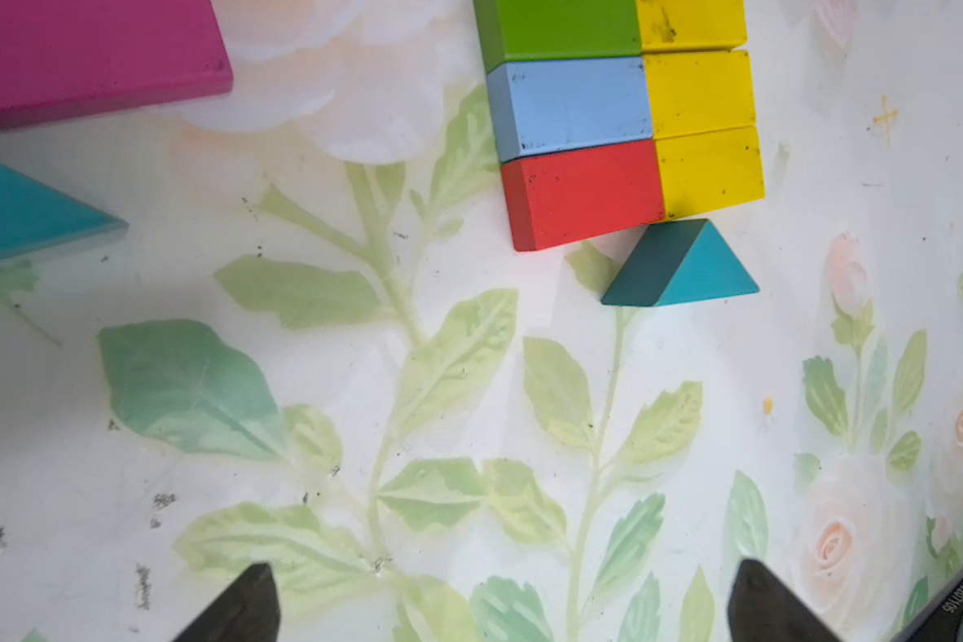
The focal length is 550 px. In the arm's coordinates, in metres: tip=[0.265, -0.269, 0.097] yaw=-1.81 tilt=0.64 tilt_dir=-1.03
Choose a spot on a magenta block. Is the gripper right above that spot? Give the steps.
Magenta block: at (25, 46)
Spot straight below the gripper: (378, 445)
Gap right in the image: about -0.081 m
Gap up in the image: about 0.101 m
Image right, in the arm's axes = (cos(yaw), sin(yaw)) = (cos(-1.81), sin(-1.81)) = (-0.237, -0.972)
Image up, in the arm's axes = (-sin(yaw), cos(yaw)) = (0.972, -0.237)
Move = gap right * image right + gap up * image up = -0.081 * (-0.237, -0.972) + 0.101 * (0.972, -0.237) = (0.117, 0.055) m
New position = tip + move = (0.265, -0.269) + (0.117, 0.055) = (0.382, -0.214) m
Distance to move = sqrt(0.117^2 + 0.055^2) = 0.129 m
Lined up (within 0.02 m)? 0.129 >= 0.02, so no
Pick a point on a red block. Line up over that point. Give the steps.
Red block: at (590, 191)
Spot straight below the gripper: (378, 445)
Gap right in the image: about 0.075 m
Gap up in the image: about 0.078 m
Image right, in the arm's axes = (cos(yaw), sin(yaw)) = (cos(-1.81), sin(-1.81)) = (-0.237, -0.972)
Image up, in the arm's axes = (-sin(yaw), cos(yaw)) = (0.972, -0.237)
Move = gap right * image right + gap up * image up = 0.075 * (-0.237, -0.972) + 0.078 * (0.972, -0.237) = (0.058, -0.091) m
New position = tip + move = (0.265, -0.269) + (0.058, -0.091) = (0.323, -0.360) m
Distance to move = sqrt(0.058^2 + (-0.091)^2) = 0.108 m
Lined up to begin with (within 0.02 m)? 0.108 >= 0.02, so no
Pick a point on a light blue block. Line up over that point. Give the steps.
Light blue block: at (563, 107)
Spot straight below the gripper: (378, 445)
Gap right in the image: about 0.064 m
Gap up in the image: about 0.105 m
Image right, in the arm's axes = (cos(yaw), sin(yaw)) = (cos(-1.81), sin(-1.81)) = (-0.237, -0.972)
Image up, in the arm's axes = (-sin(yaw), cos(yaw)) = (0.972, -0.237)
Move = gap right * image right + gap up * image up = 0.064 * (-0.237, -0.972) + 0.105 * (0.972, -0.237) = (0.087, -0.087) m
New position = tip + move = (0.265, -0.269) + (0.087, -0.087) = (0.352, -0.356) m
Distance to move = sqrt(0.087^2 + (-0.087)^2) = 0.123 m
Lined up to begin with (within 0.02 m)? 0.123 >= 0.02, so no
